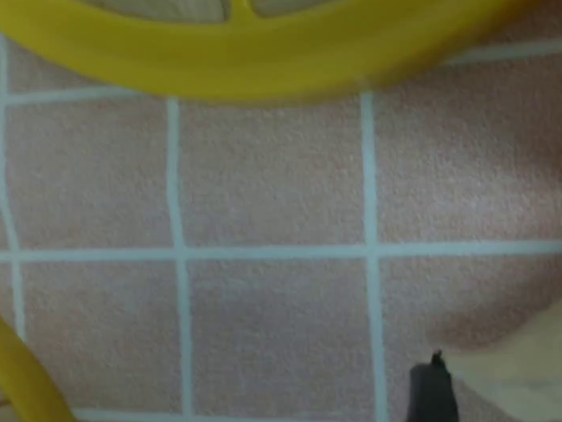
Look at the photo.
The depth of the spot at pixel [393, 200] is 16.3 cm.
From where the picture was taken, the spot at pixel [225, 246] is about 17.8 cm away.
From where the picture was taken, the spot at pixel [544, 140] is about 15.0 cm away.
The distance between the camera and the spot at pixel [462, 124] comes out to 15.7 cm.
